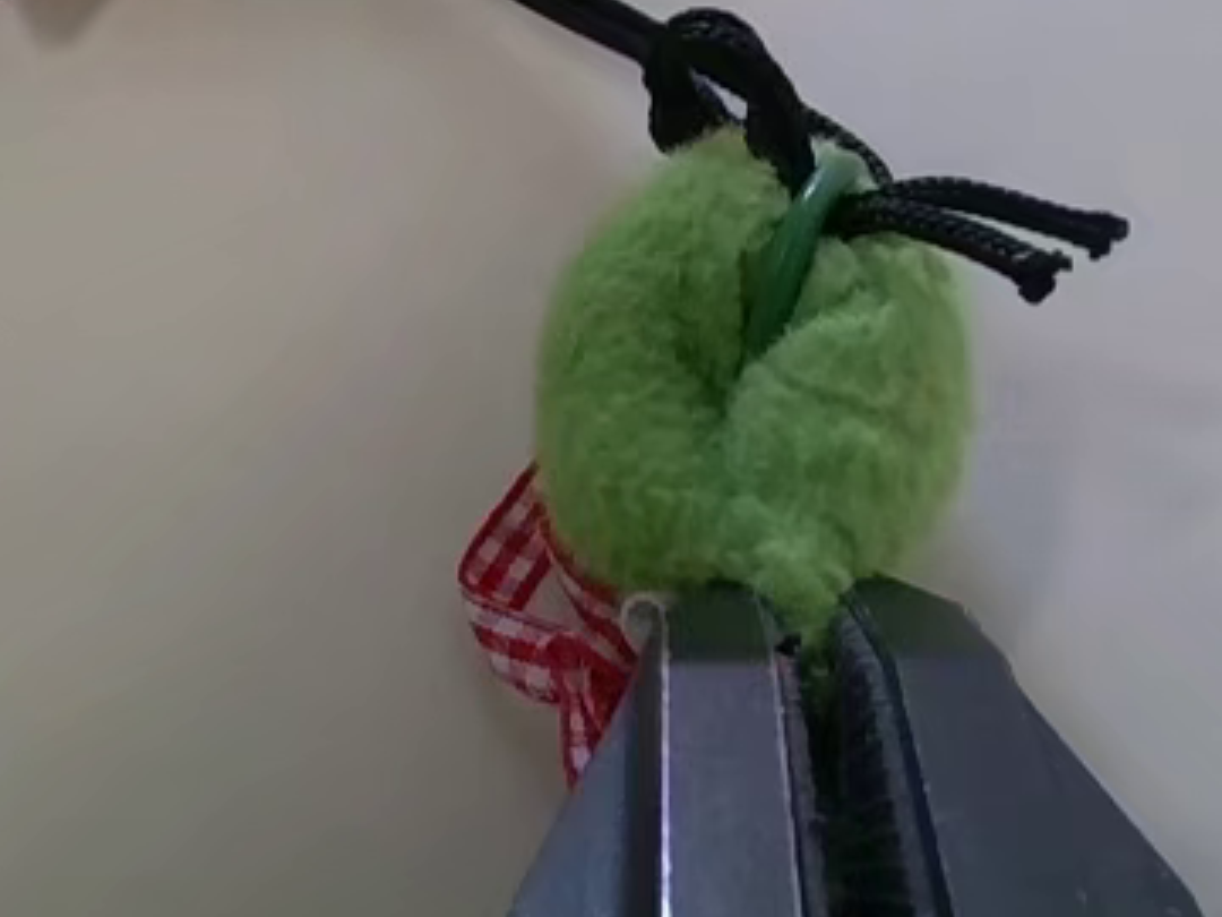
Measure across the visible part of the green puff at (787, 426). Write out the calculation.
Real span ≈ 3.3 cm
Endpoints: (559, 291), (935, 514)
Span in the image = √((935 - 559)² + (514 - 291)²) = 437 px
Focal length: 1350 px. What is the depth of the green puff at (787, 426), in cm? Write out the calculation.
Depth = focal length · real span / span in the image = 1350 · 3.3 / 437 = 10.2 cm
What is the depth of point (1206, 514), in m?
0.114
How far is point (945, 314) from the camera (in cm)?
9.8
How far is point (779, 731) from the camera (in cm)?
7.3
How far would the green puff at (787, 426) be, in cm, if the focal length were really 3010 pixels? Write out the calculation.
Depth = focal length · real span / span in the image = 3010 · 3.3 / 437 = 22.7 cm
